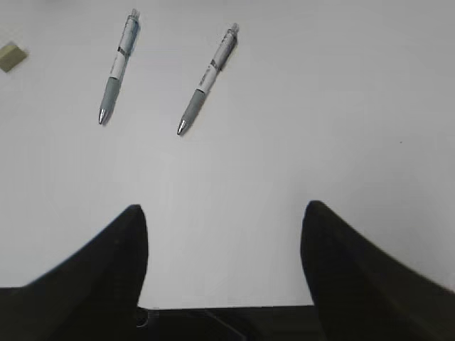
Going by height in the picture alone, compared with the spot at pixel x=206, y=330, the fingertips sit higher.
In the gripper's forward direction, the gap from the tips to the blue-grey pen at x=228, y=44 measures 31.6cm.
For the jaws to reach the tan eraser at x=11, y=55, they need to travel 24.2cm to the left, 1.3cm up and 32.9cm forward.
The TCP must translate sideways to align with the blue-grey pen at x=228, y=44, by 0.9cm to the right.
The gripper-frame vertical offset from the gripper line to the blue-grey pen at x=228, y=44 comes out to 2.6cm up.
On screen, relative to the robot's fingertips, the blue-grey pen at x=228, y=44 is higher.
